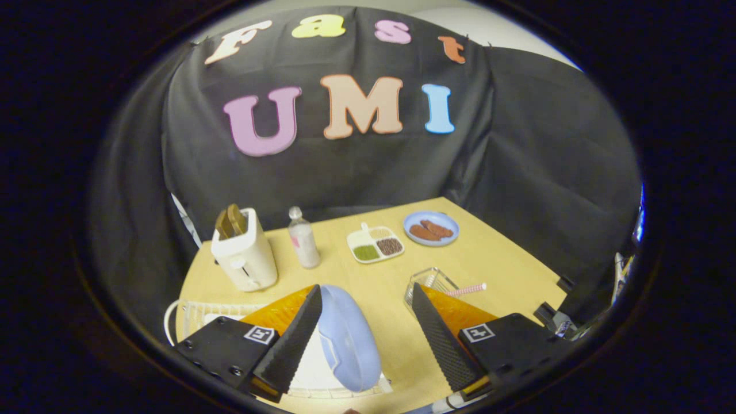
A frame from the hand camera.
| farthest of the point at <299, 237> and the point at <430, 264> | the point at <430, 264> |
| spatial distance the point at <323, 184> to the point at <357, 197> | 18.3 centimetres |
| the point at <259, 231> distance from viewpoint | 42.9 centimetres |
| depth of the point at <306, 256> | 46.2 centimetres |
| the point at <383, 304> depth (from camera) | 38.8 centimetres |
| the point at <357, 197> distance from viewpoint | 88.4 centimetres |
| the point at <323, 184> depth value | 78.8 centimetres |
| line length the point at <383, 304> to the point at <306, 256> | 24.1 centimetres |
